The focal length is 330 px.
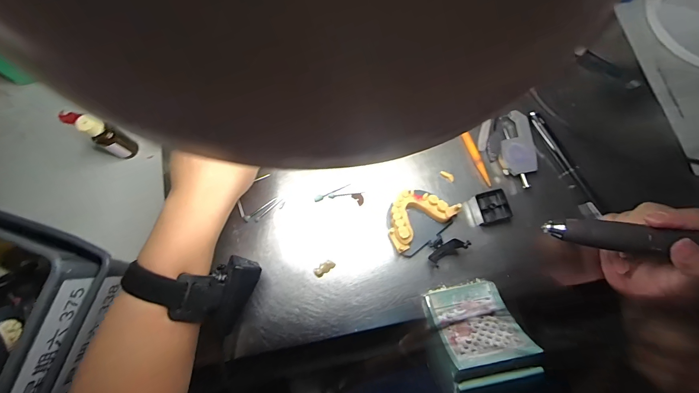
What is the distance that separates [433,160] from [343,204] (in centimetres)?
12.0

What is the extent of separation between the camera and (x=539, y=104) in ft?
1.32

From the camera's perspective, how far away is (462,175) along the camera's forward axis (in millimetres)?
386

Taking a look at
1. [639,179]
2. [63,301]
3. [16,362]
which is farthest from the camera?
[639,179]

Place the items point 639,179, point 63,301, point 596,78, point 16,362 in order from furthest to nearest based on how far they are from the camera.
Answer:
point 596,78, point 639,179, point 63,301, point 16,362

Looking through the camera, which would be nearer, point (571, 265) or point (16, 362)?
point (16, 362)

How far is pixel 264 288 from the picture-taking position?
351 millimetres

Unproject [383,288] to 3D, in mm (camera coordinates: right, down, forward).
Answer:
(37, 99, 353)

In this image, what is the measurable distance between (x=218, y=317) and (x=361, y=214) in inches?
6.99

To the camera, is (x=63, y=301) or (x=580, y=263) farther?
(x=580, y=263)

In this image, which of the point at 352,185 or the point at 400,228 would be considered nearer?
the point at 400,228

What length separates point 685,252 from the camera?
0.25 m

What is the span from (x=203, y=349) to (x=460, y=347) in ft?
0.76

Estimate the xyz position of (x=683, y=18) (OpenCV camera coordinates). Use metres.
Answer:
(0.423, -0.225, 0.415)

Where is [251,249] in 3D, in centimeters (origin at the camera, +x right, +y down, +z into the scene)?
(-10.8, 5.8, 36.0)

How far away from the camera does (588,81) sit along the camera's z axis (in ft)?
1.35

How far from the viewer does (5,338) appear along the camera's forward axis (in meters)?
0.26

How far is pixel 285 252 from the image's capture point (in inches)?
14.25

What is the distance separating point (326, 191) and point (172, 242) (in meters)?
0.17

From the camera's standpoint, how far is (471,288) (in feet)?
1.14

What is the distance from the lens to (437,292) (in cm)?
34.7

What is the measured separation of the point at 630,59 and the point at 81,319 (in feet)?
2.22

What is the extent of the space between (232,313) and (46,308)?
142 mm
